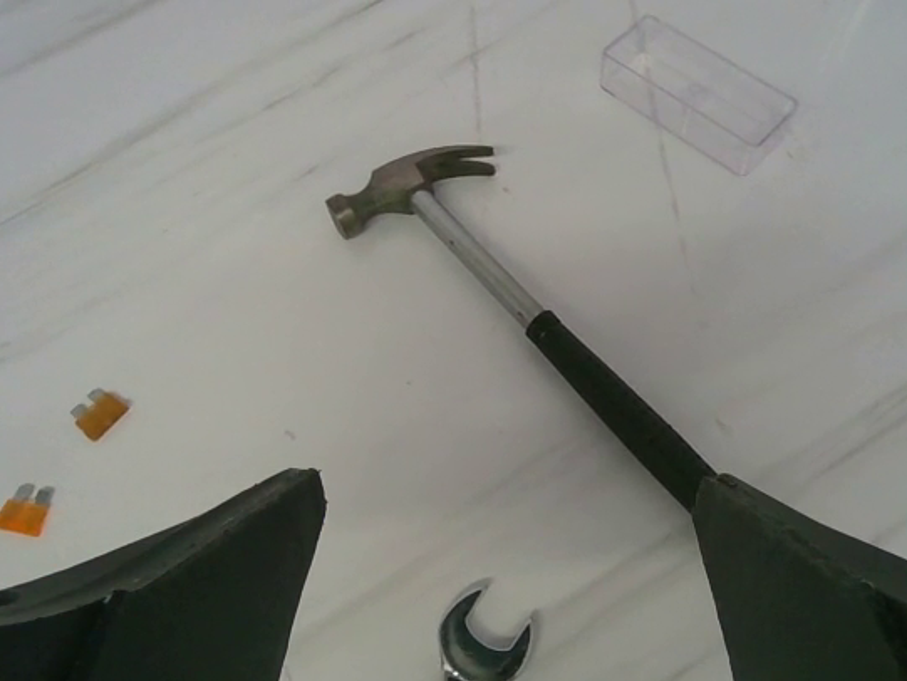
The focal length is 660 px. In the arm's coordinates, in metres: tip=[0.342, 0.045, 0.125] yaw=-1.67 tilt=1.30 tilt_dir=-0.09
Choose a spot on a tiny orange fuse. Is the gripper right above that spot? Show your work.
Tiny orange fuse: pixel (22, 515)
Spot straight below the gripper: (516, 575)
Offset right in the image ≈ -0.200 m
Offset up in the image ≈ 0.022 m
Image right, in the arm's axes = (cos(yaw), sin(yaw)) = (cos(-1.67), sin(-1.67)) = (-0.099, -0.995)
Image up, in the arm's axes = (-sin(yaw), cos(yaw)) = (0.995, -0.099)
Move = offset right × image right + offset up × image up = -0.200 × (-0.099, -0.995) + 0.022 × (0.995, -0.099) = (0.042, 0.197) m
New position = tip + move = (0.342, 0.045) + (0.042, 0.197) = (0.384, 0.242) m
Length of the move = √(0.042² + 0.197²) = 0.201 m
Lined up (within 0.02 m)? 0.201 ≥ 0.02, so no
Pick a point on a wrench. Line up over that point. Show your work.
Wrench: pixel (476, 670)
Spot straight below the gripper: (516, 575)
Offset right in the image ≈ -0.015 m
Offset up in the image ≈ -0.035 m
Image right, in the arm's axes = (cos(yaw), sin(yaw)) = (cos(-1.67), sin(-1.67)) = (-0.099, -0.995)
Image up, in the arm's axes = (-sin(yaw), cos(yaw)) = (0.995, -0.099)
Move = offset right × image right + offset up × image up = -0.015 × (-0.099, -0.995) + (-0.035) × (0.995, -0.099) = (-0.033, 0.018) m
New position = tip + move = (0.342, 0.045) + (-0.033, 0.018) = (0.309, 0.063) m
Length of the move = √((-0.033)² + 0.018²) = 0.038 m
Lined up to begin with (within 0.02 m)? 0.038 ≥ 0.02, so no
